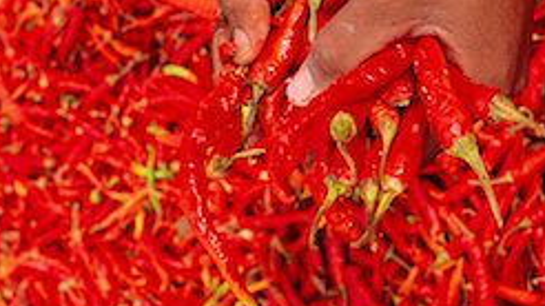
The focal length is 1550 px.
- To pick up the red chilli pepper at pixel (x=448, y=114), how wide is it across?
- approximately 0.017 metres
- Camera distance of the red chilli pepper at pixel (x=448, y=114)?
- approximately 0.670 metres
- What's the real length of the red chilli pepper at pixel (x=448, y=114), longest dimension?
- approximately 0.087 metres
